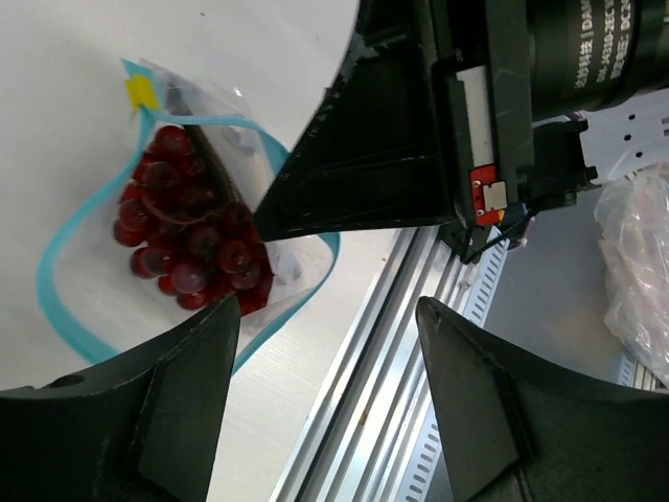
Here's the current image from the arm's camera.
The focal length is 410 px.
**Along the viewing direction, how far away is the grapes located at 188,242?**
0.234 m

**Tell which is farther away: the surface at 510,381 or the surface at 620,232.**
the surface at 620,232

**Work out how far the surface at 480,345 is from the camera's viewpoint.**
0.096 m

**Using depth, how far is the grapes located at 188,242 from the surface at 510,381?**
0.199 m

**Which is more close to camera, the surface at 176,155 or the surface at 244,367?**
the surface at 176,155

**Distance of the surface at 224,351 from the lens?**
0.126 m

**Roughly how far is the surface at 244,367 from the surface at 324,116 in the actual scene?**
0.265 m

